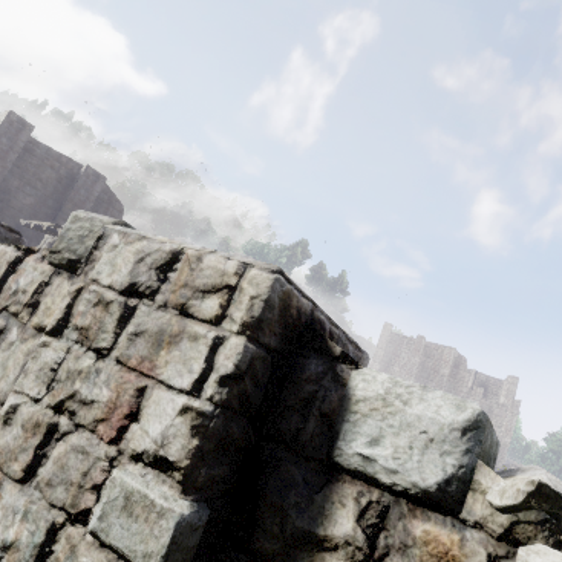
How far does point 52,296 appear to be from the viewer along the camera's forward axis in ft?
11.8

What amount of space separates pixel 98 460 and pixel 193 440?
19.6 inches

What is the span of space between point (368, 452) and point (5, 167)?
93.1ft

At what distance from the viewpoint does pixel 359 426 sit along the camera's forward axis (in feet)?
7.10

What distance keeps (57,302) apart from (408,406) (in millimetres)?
2551

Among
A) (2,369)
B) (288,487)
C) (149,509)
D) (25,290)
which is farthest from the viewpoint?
(25,290)

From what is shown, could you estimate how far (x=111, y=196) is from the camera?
30132 mm

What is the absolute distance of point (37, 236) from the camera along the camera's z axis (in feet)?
91.2

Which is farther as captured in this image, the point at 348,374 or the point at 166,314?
the point at 166,314

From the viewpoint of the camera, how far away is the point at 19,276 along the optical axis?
3.88 m

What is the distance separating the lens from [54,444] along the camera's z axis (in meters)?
2.46

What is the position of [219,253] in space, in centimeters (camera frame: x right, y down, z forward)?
(-29, -14, 251)

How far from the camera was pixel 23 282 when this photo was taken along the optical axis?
3822 mm

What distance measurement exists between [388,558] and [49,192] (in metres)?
29.4

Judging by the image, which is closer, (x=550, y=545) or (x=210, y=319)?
(x=550, y=545)

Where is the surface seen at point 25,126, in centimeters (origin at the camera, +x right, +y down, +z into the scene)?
(-1266, -778, 2641)

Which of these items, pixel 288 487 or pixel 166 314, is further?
pixel 166 314

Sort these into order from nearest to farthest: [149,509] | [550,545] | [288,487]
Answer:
[550,545] → [149,509] → [288,487]

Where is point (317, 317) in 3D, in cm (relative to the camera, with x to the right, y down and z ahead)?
(21, 20, 267)

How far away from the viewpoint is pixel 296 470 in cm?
226

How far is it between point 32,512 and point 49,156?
28.6 meters

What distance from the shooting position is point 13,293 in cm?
383

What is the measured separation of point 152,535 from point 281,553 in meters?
0.55
